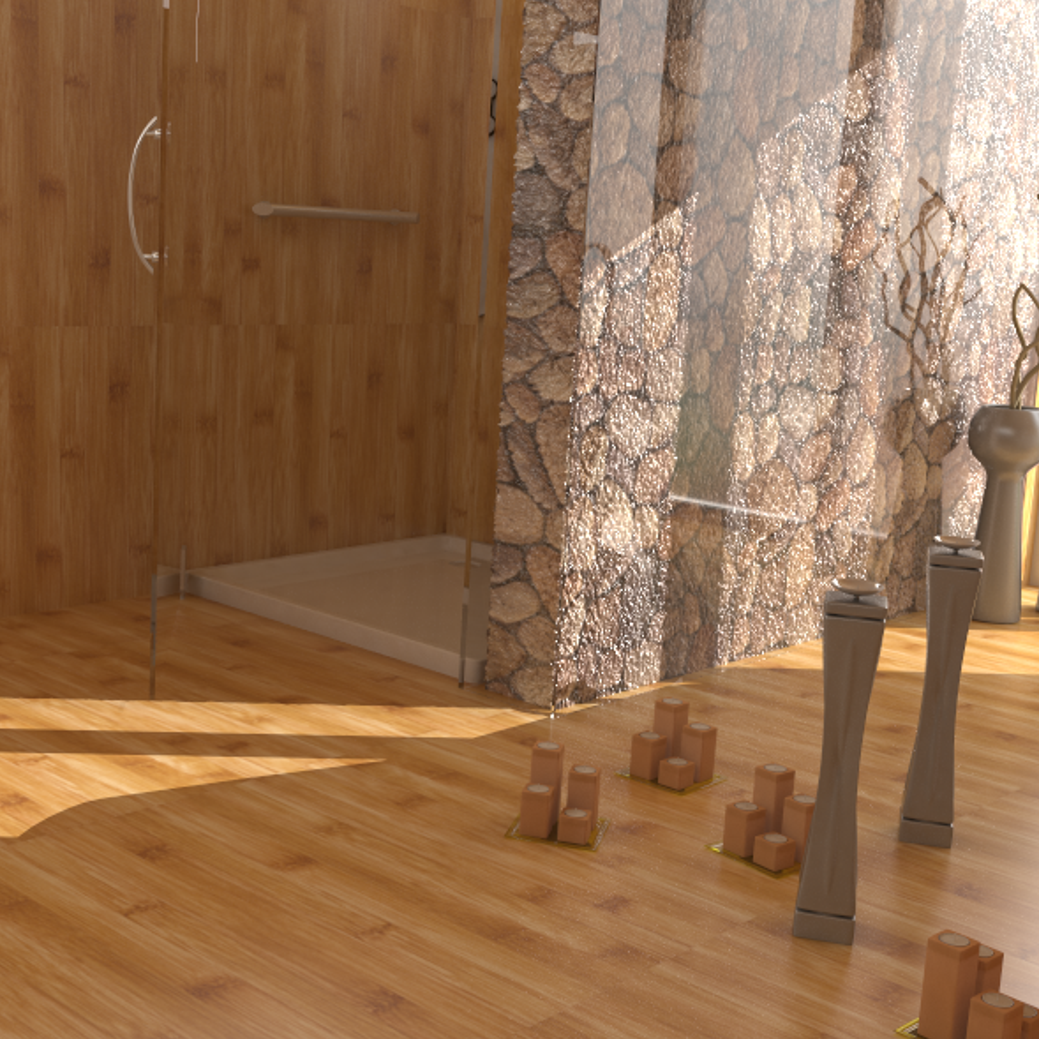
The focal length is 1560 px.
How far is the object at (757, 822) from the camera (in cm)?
235.4
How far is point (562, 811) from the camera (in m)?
2.35
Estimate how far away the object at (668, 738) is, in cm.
268.0
